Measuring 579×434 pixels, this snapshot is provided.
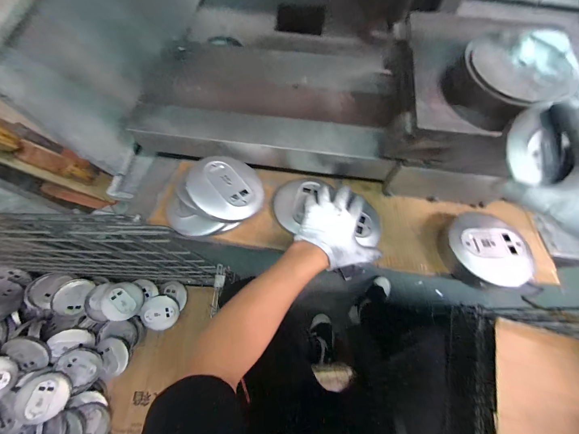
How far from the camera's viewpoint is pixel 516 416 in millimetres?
541

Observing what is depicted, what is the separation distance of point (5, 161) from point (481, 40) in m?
1.46

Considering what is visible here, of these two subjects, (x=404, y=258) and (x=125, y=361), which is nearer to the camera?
(x=404, y=258)

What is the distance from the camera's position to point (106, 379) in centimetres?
84.2

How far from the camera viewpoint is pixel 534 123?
0.940 feet

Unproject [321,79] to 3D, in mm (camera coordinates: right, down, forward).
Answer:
(65, -278, 506)

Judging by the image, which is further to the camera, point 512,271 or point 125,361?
point 125,361

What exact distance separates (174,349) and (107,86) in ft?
2.93

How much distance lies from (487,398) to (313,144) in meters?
0.71

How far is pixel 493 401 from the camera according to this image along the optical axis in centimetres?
57.6

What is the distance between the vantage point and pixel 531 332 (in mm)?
598

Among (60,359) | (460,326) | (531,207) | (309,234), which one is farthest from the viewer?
(60,359)

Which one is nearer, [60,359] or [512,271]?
[512,271]

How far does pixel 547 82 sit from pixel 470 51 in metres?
0.10

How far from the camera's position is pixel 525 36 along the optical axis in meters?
0.36

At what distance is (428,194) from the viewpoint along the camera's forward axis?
0.51 metres

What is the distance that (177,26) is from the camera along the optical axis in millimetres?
663

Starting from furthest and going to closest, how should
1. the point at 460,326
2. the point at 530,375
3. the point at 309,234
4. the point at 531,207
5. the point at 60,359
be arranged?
the point at 60,359 > the point at 460,326 > the point at 530,375 > the point at 309,234 > the point at 531,207

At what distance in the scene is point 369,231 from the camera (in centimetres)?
45.6

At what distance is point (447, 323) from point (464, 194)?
0.46 meters

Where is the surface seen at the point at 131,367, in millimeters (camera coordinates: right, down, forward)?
(-554, 530, 880)

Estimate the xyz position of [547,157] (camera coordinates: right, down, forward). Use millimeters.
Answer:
(286, -66, 279)

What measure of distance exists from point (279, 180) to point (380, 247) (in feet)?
0.81
